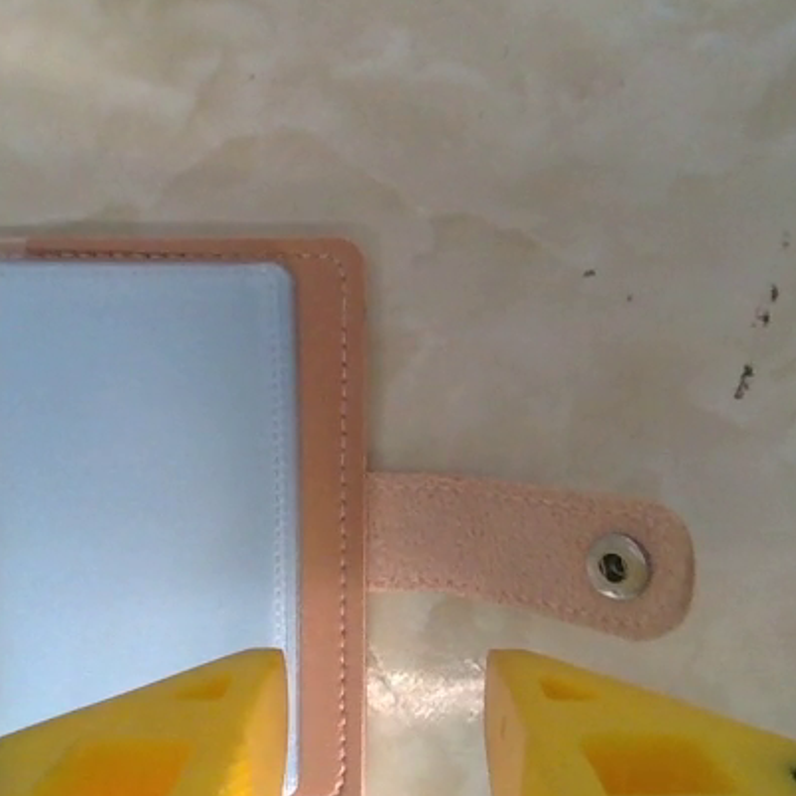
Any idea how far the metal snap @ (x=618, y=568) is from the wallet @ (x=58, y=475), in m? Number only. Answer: 0.099
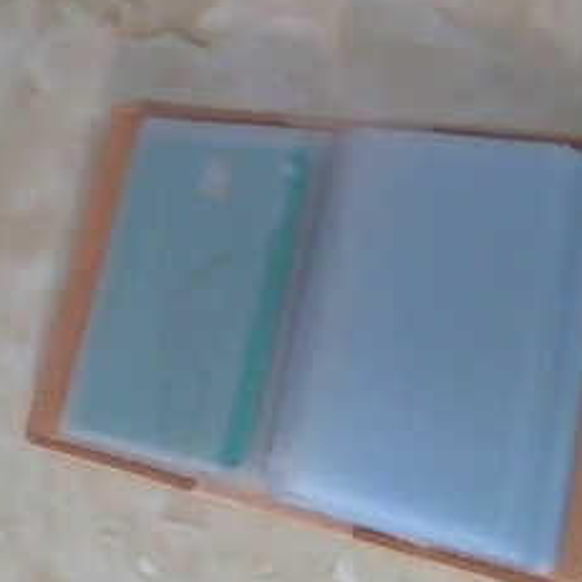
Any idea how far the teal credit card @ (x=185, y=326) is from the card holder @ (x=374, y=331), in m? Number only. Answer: 0.054
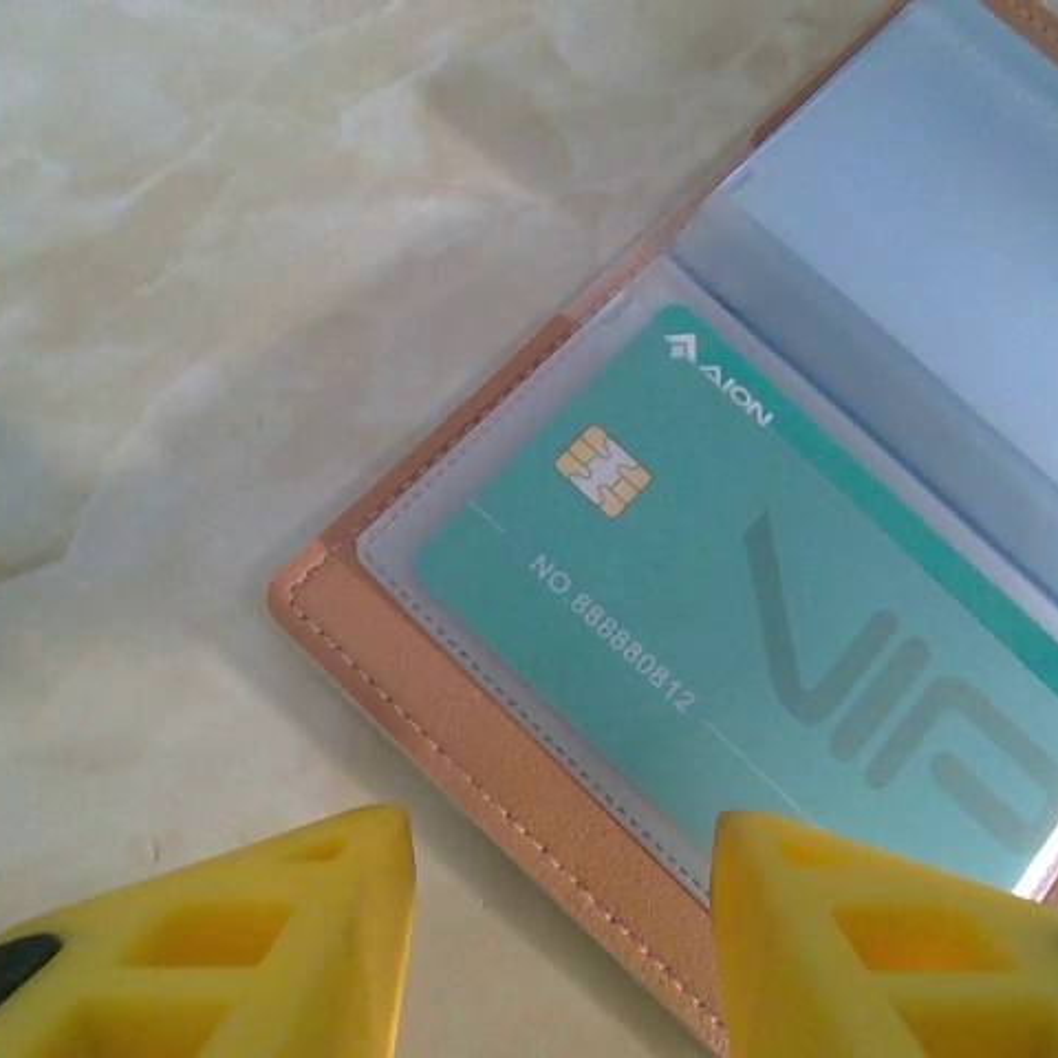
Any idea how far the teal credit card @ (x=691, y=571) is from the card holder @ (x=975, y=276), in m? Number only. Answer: 0.063
